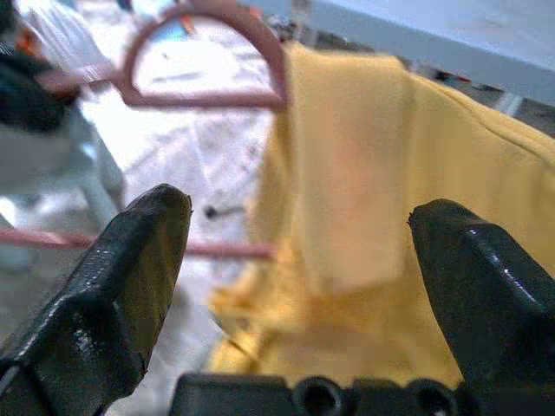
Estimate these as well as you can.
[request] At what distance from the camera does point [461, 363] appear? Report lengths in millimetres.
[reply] 75 mm.
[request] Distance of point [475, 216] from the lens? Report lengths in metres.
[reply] Roughly 0.085 m from the viewpoint.
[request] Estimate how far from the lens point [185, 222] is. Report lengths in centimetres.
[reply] Looks like 10.3 cm.
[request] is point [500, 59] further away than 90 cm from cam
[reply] No
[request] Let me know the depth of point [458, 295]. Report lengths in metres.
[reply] Close to 0.078 m.
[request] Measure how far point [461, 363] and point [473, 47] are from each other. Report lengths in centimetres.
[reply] roughly 47.3 cm
